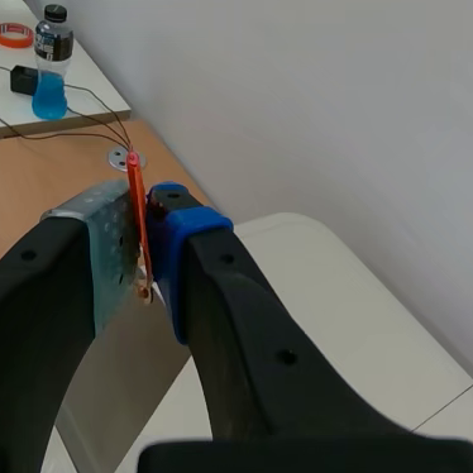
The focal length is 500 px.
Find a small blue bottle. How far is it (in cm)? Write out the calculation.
Location: (52, 34)
Edges: (36, 61), (68, 64)
Apparent size = √((68 − 36)² + (64 − 61)²) = 32 px
Actual size ≈ 5.8 cm
Depth = focal length × actual size / apparent size = 500 × 5.8 / 32 = 90.6 cm
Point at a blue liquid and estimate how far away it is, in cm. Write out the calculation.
Location: (49, 104)
Edges: (49, 72), (49, 119)
Apparent size = 119 − 72 = 47 px
Actual size ≈ 9.3 cm
Depth = focal length × actual size / apparent size = 500 × 9.3 / 47 = 98.9 cm
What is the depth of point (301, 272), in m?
0.563
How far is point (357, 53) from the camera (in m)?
0.621
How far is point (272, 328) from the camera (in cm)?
7.2
